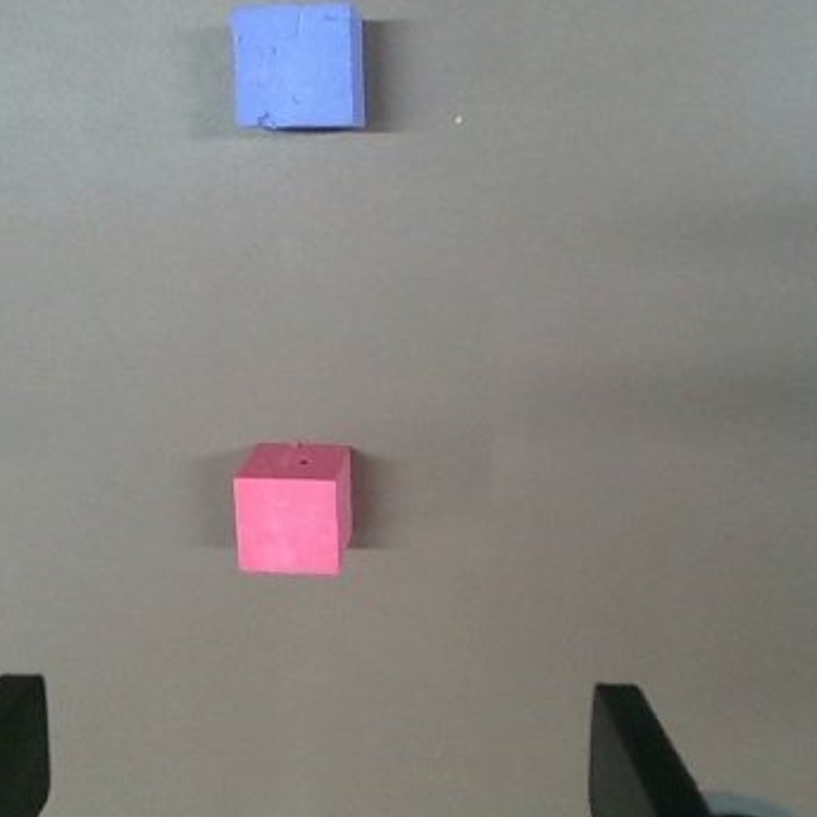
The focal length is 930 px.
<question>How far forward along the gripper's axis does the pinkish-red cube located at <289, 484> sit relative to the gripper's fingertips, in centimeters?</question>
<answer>35.9 centimeters ahead.</answer>
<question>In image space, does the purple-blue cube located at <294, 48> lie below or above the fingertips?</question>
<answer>In the picture, the purple-blue cube located at <294, 48> is above the fingertips.</answer>
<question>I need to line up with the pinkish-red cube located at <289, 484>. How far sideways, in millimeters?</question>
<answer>41 millimeters left, approximately.</answer>
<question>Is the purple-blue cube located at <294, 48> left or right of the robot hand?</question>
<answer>left</answer>
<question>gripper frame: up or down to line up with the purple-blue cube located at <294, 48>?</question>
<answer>You'd move up.</answer>
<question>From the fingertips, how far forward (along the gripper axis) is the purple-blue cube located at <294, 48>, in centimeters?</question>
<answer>Something like 31.7 centimeters.</answer>
